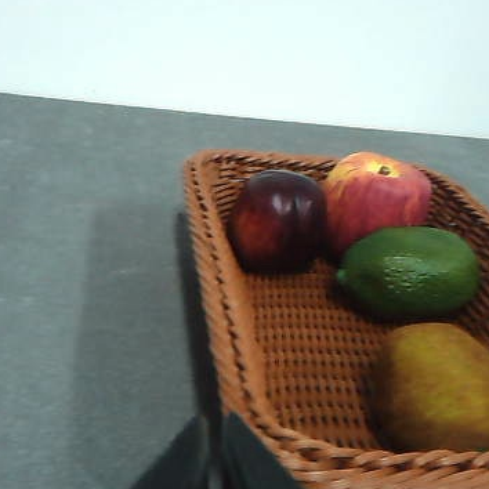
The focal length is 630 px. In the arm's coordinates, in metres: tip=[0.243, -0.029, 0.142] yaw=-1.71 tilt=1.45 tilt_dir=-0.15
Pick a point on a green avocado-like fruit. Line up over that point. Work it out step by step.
Green avocado-like fruit: pixel (409, 271)
Where the gripper would land: below the image
Gap right in the image ≈ 0.112 m
Gap up in the image ≈ 0.214 m
Image right, in the arm's axes = (cos(yaw), sin(yaw)) = (cos(-1.71), sin(-1.71)) = (-0.139, -0.990)
Image up, in the arm's axes = (-sin(yaw), cos(yaw)) = (0.990, -0.139)
Move = gap right × image right + gap up × image up = 0.112 × (-0.139, -0.990) + 0.214 × (0.990, -0.139) = (0.196, -0.141) m
Goal = tip + move = (0.243, -0.029) + (0.196, -0.141) = (0.439, -0.170) m
Length of the move = √(0.196² + (-0.141)²) = 0.241 m
Lined up already (within 0.02 m)? 0.241 ≥ 0.02, so no
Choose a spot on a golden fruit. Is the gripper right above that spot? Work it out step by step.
Golden fruit: pixel (444, 387)
Where the gripper would land: below the image
Gap right in the image ≈ 0.102 m
Gap up in the image ≈ 0.116 m
Image right, in the arm's axes = (cos(yaw), sin(yaw)) = (cos(-1.71), sin(-1.71)) = (-0.139, -0.990)
Image up, in the arm's axes = (-sin(yaw), cos(yaw)) = (0.990, -0.139)
Move = gap right × image right + gap up × image up = 0.102 × (-0.139, -0.990) + 0.116 × (0.990, -0.139) = (0.101, -0.117) m
Goal = tip + move = (0.243, -0.029) + (0.101, -0.117) = (0.344, -0.146) m
Length of the move = √(0.101² + (-0.117)²) = 0.155 m
Lined up (within 0.02 m)? 0.155 ≥ 0.02, so no
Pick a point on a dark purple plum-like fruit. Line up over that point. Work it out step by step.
Dark purple plum-like fruit: pixel (275, 221)
Where the gripper would land: below the image
Gap right in the image ≈ 0.040 m
Gap up in the image ≈ 0.253 m
Image right, in the arm's axes = (cos(yaw), sin(yaw)) = (cos(-1.71), sin(-1.71)) = (-0.139, -0.990)
Image up, in the arm's axes = (-sin(yaw), cos(yaw)) = (0.990, -0.139)
Move = gap right × image right + gap up × image up = 0.040 × (-0.139, -0.990) + 0.253 × (0.990, -0.139) = (0.245, -0.075) m
Goal = tip + move = (0.243, -0.029) + (0.245, -0.075) = (0.488, -0.104) m
Length of the move = √(0.245² + (-0.075)²) = 0.256 m
Lined up already (within 0.02 m)? 0.256 ≥ 0.02, so no
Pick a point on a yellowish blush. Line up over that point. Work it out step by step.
Yellowish blush: pixel (354, 167)
Where the gripper would land: below the image
Gap right in the image ≈ 0.090 m
Gap up in the image ≈ 0.292 m
Image right, in the arm's axes = (cos(yaw), sin(yaw)) = (cos(-1.71), sin(-1.71)) = (-0.139, -0.990)
Image up, in the arm's axes = (-sin(yaw), cos(yaw)) = (0.990, -0.139)
Move = gap right × image right + gap up × image up = 0.090 × (-0.139, -0.990) + 0.292 × (0.990, -0.139) = (0.277, -0.130) m
Goal = tip + move = (0.243, -0.029) + (0.277, -0.130) = (0.520, -0.159) m
Length of the move = √(0.277² + (-0.130)²) = 0.306 m
Lined up already (within 0.02 m)? 0.306 ≥ 0.02, so no
